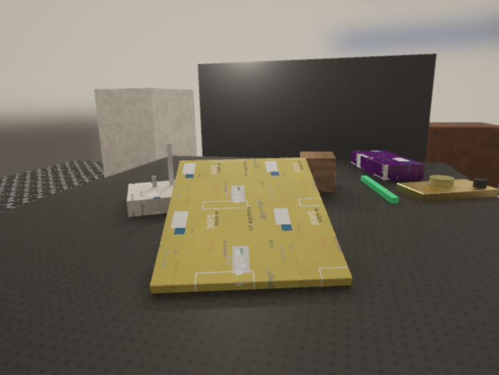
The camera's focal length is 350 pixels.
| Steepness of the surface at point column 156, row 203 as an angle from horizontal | 90° |
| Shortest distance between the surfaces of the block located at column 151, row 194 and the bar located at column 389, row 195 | 26.3 cm |
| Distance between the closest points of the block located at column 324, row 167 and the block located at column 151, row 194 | 16.6 cm |
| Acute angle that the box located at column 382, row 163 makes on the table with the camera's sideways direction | 87° |
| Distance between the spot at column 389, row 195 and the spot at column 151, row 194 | 32.1 cm |
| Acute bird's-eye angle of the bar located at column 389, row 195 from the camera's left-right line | 90° |
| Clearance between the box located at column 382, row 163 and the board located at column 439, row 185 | 5.4 cm |
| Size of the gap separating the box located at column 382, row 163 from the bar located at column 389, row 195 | 2.6 cm |
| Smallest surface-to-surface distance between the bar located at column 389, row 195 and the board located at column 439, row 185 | 2.5 cm |
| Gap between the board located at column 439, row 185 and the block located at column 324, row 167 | 9.4 cm |
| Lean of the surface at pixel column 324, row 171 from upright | 0° |
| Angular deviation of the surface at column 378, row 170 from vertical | 0° |
